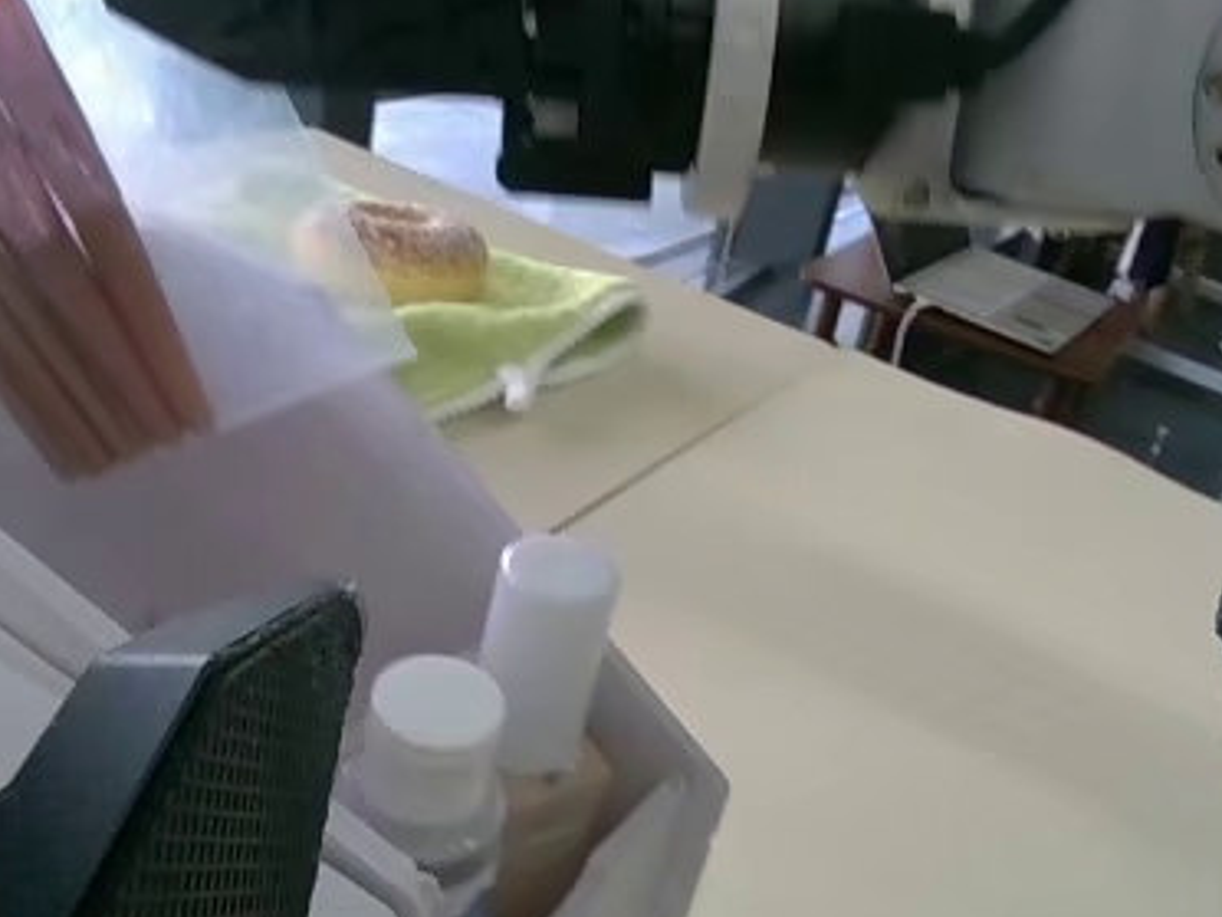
- how long the white cap seen at (553, 603) in real life
(A) 3.3 cm (B) 9.5 cm (C) 6.6 cm (D) 4.7 cm
- (D)
- Do you know how wide the white cap seen at (553, 603) is?
(A) 1.1 cm (B) 2.3 cm
- (B)
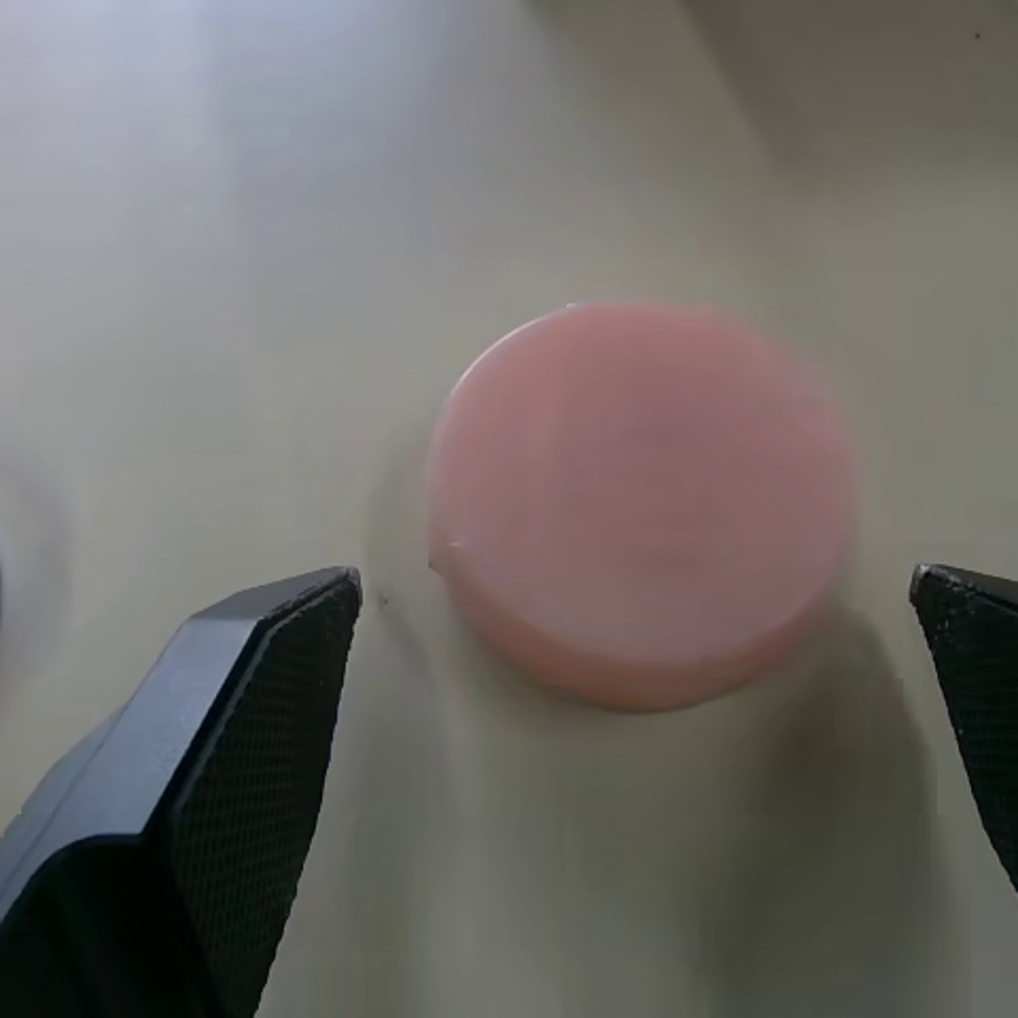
- Do you know how wide the round pink makeup sponge is?
(A) 2.9 cm (B) 5.1 cm
- (B)
